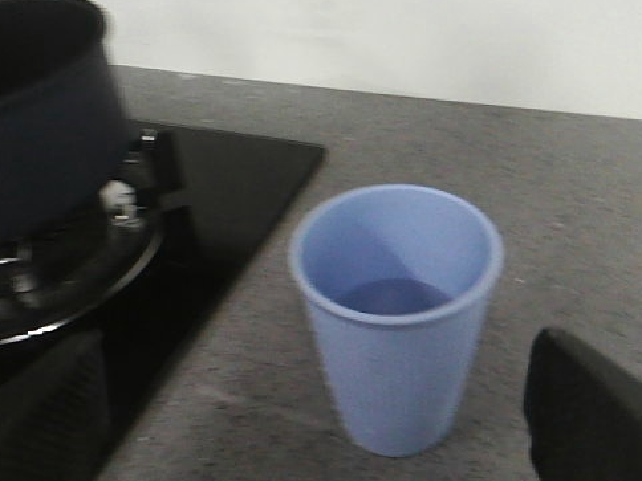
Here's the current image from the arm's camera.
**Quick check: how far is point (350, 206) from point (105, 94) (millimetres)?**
approximately 169 millimetres

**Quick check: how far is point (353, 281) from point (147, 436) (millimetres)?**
approximately 128 millimetres

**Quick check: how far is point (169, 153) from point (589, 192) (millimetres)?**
approximately 291 millimetres

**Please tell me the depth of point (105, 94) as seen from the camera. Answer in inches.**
approximately 14.5 inches

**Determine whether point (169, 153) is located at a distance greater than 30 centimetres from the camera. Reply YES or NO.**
YES

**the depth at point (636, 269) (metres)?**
approximately 0.391 metres

